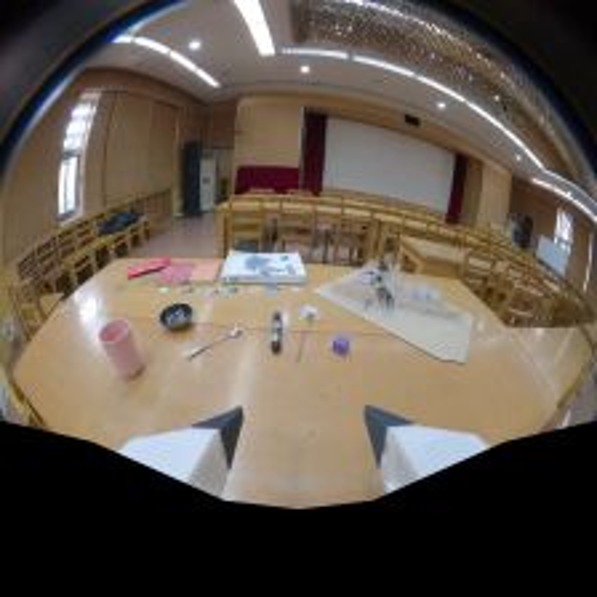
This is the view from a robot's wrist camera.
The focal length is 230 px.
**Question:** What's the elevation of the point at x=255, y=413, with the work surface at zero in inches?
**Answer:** 0.0 in.

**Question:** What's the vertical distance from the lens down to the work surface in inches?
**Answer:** 14.0 in.

